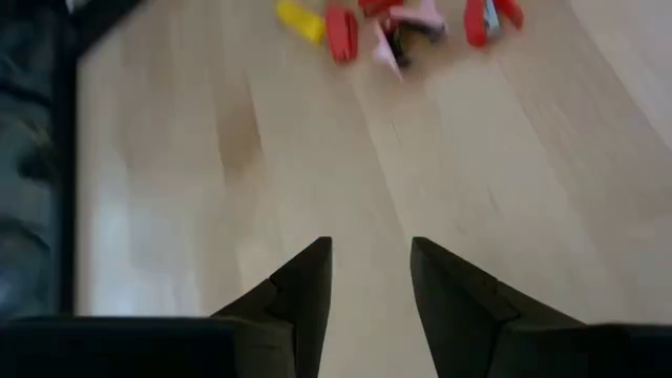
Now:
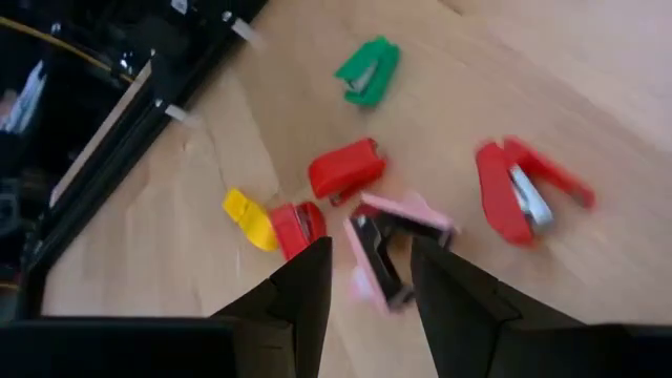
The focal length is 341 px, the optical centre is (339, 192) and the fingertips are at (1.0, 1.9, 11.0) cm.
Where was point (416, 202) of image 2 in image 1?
[426, 7]
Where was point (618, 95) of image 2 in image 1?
out of view
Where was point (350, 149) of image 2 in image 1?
out of view
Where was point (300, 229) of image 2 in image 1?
[343, 30]
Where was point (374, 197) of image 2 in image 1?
[399, 9]
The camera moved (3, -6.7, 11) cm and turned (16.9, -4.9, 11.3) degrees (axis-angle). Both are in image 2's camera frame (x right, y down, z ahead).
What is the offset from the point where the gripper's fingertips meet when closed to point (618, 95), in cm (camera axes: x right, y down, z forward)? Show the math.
Same point in image 1: out of view, so can't triangulate
Estimated depth ≈ 12.5 cm
Right of the camera ≈ 10.4 cm
Down from the camera ≈ -3.6 cm
Offset = (right, down, depth) − fingertips = (10.4, -3.6, 12.5) − (1.0, 1.9, 11.0) = (9.4, -5.5, 1.5) cm
Between the fingers? no
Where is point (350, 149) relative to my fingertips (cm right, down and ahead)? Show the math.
Same point in image 1: out of view, so can't triangulate
Estimated depth ≈ 17.1 cm
Right of the camera = (x − centre x) × depth ÷ focal length = (350 − 339) × 17.1 ÷ 341 = 0.6 cm
Down from the camera = (y − centre y) × depth ÷ focal length = (149 − 192) × 17.1 ÷ 341 = -2.2 cm
Offset = (right, down, depth) − fingertips = (0.6, -2.2, 17.1) − (1.0, 1.9, 11.0) = (-0.4, -4.1, 6.1) cm
Between the fingers? no
